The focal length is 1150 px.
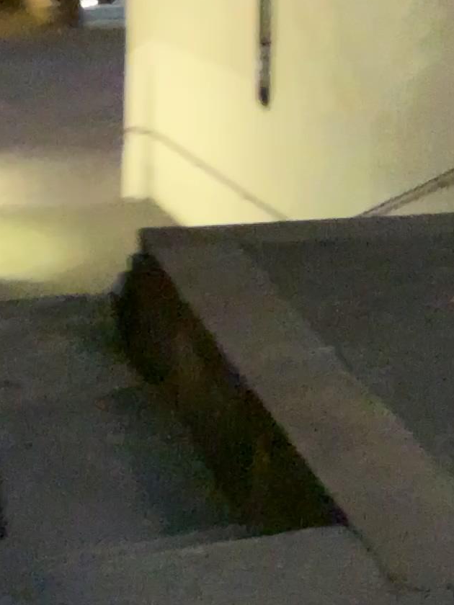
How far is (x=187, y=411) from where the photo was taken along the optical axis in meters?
4.08

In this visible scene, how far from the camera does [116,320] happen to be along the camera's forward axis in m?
4.91

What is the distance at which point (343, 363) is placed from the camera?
3.38m

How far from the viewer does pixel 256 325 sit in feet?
12.1

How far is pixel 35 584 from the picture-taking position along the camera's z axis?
234cm

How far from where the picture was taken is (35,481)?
3.70 meters

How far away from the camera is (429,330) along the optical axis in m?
3.62
